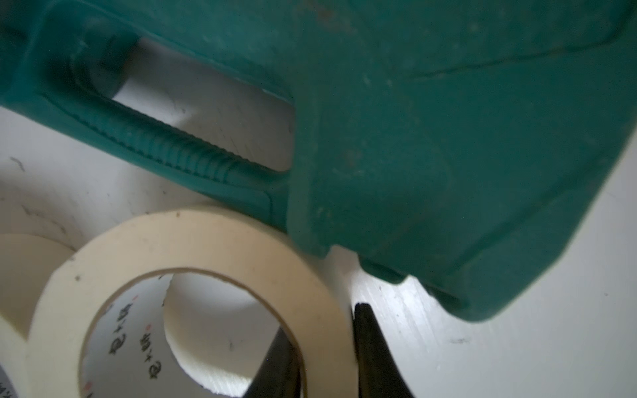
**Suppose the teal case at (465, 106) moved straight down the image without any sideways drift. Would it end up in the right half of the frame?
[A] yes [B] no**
[A] yes

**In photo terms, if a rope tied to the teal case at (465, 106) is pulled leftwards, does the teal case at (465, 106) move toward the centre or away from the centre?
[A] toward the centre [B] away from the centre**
[A] toward the centre

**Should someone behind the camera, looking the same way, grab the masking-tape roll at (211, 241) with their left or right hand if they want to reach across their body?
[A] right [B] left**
[A] right

